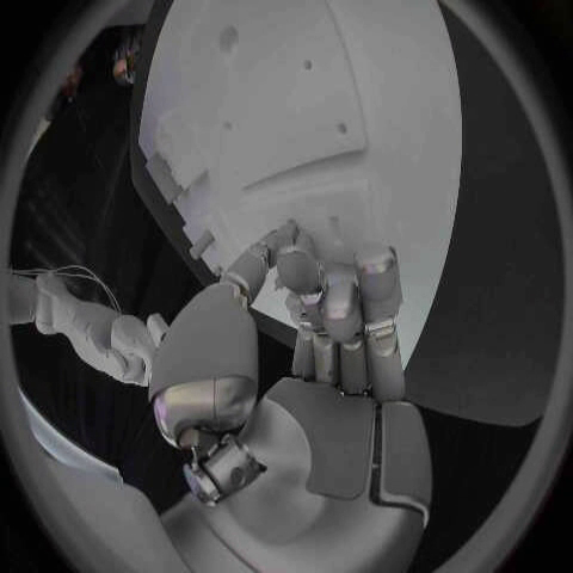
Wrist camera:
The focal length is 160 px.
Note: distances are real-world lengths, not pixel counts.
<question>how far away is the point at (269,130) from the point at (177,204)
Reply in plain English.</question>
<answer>I'd say 25.4 centimeters.</answer>
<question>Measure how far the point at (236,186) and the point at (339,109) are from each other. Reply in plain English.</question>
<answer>It comes to 11.1 centimeters.</answer>
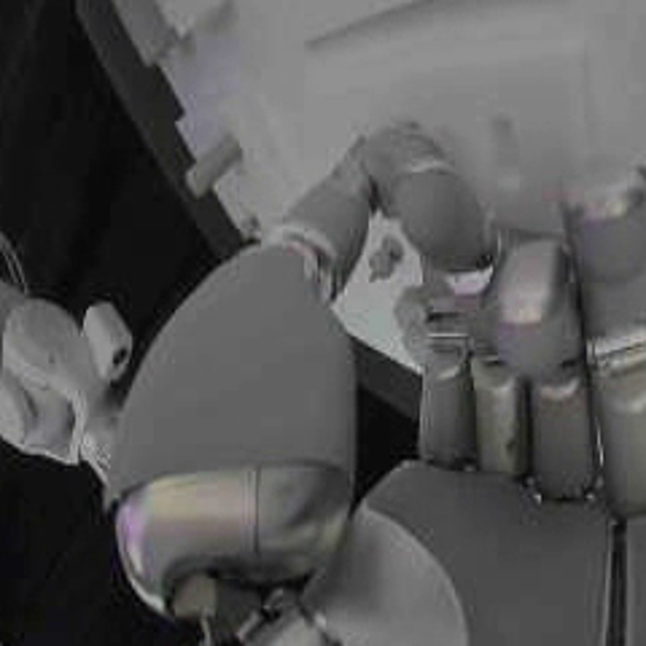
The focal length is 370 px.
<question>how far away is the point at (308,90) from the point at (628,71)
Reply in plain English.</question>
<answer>I'd say 12.4 centimeters.</answer>
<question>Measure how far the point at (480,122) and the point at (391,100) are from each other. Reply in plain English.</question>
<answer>It comes to 3.3 centimeters.</answer>
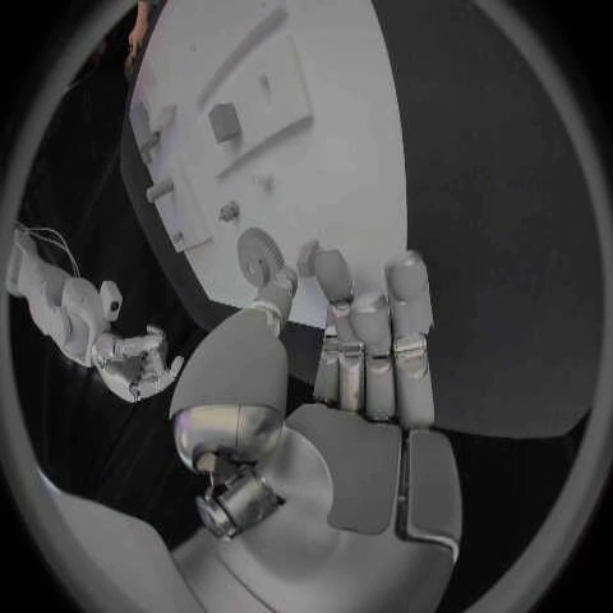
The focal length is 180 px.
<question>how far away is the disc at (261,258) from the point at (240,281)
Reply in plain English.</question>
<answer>I'd say 9.5 centimeters.</answer>
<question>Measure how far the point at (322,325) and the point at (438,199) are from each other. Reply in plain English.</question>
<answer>It comes to 15.5 centimeters.</answer>
